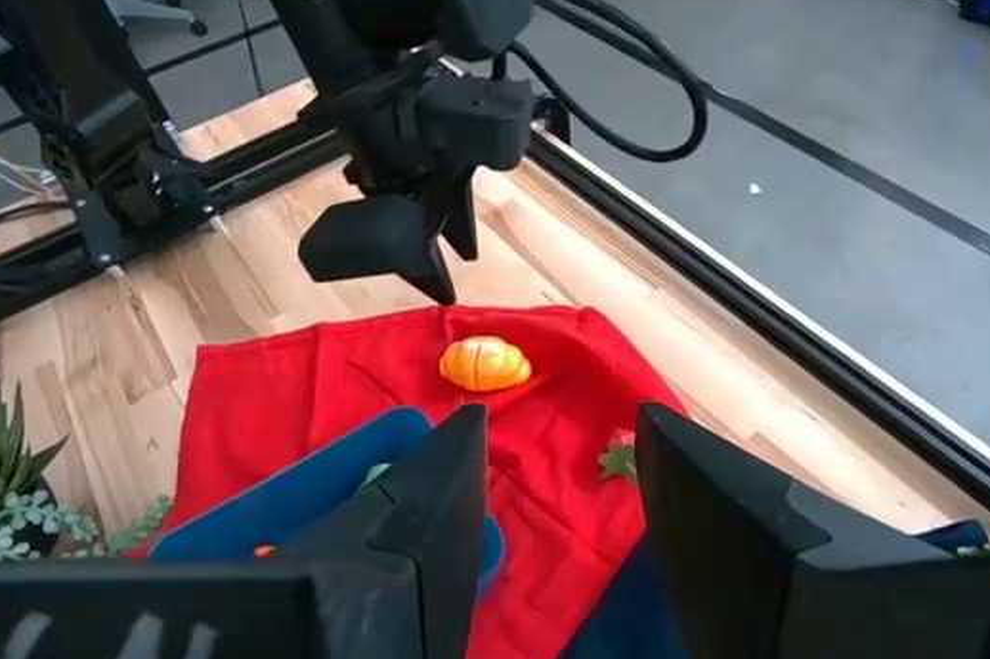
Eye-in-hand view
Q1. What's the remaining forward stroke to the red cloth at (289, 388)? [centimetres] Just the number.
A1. 36.1

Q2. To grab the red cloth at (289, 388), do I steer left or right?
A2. left

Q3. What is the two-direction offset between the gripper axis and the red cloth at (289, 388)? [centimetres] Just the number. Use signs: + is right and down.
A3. -19.4, 17.4

